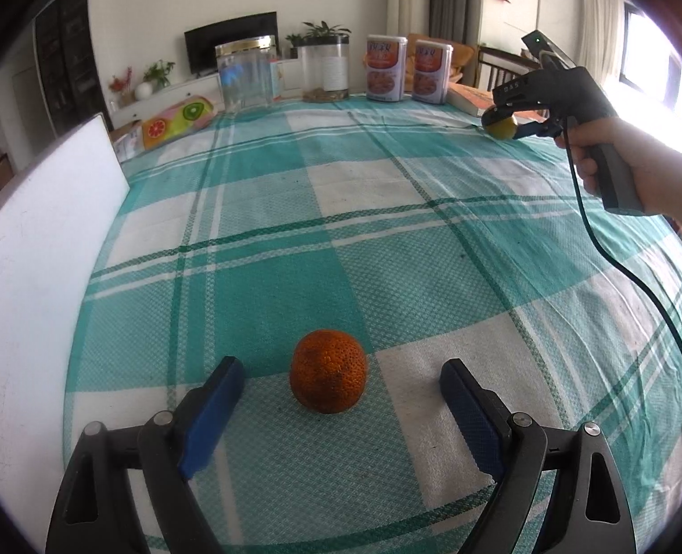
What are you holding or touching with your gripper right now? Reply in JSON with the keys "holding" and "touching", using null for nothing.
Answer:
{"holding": null, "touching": null}
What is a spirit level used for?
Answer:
A spirit level is used to check whether a surface is perfectly horizontal or vertical.
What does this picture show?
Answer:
It shows an orange, round fruit-like object on a table with a green and white checked cloth, with your open gripper jaws in front of it.
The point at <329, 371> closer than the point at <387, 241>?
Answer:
yes
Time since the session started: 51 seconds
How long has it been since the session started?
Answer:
It has been 51 seconds since the session started.
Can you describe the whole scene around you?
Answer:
You are over a table covered with a green and white checked cloth, with a small round orange object near your jaws. Jars, two matching canisters and a box with fruit pictures stand toward the far end, and on the right a hand holds a dark, cabled gripper device by a yellowish object. Behind the table are a dark screen, some plants and a bright window.
